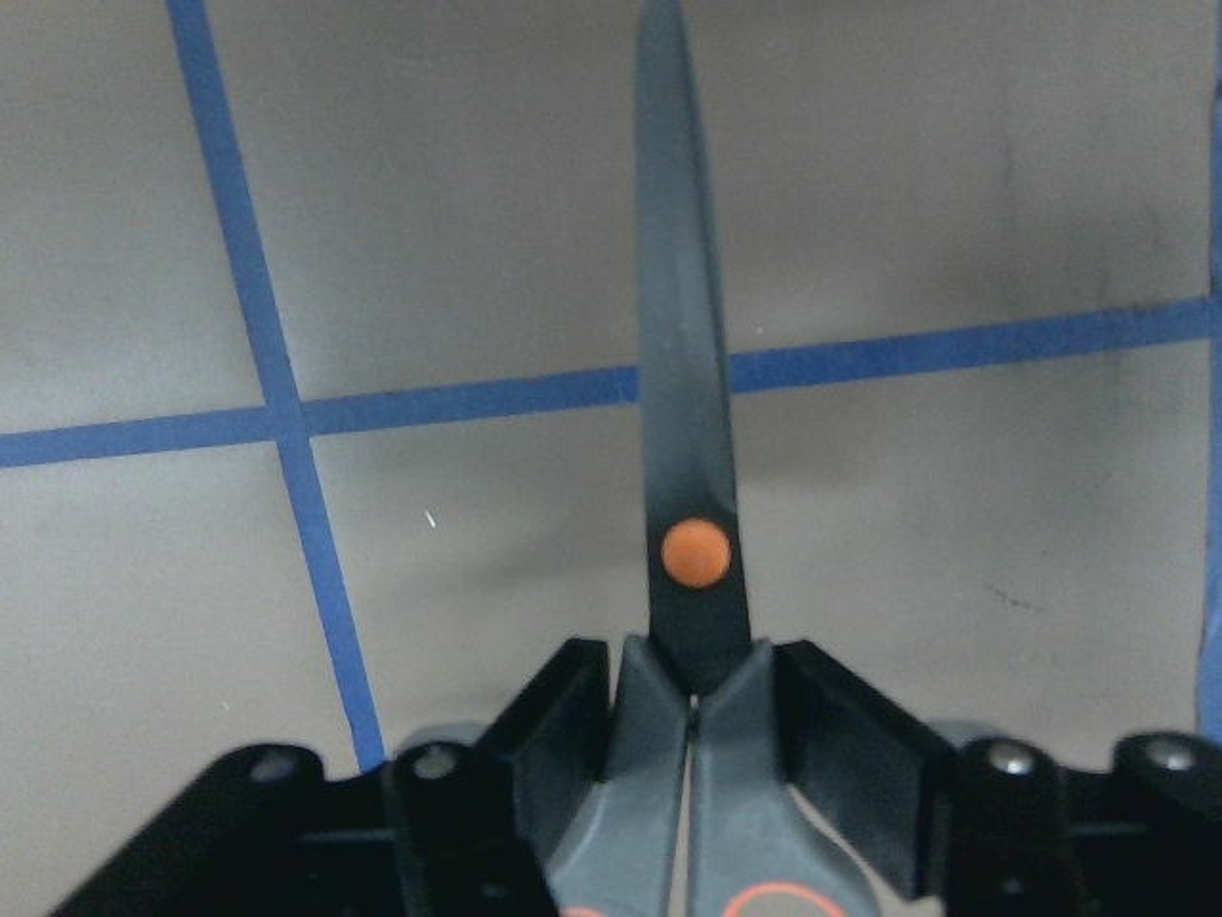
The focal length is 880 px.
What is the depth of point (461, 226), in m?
0.230
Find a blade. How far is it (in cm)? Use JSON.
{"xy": [697, 625], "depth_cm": 13.7}
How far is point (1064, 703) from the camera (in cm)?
24.3
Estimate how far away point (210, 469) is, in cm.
25.3
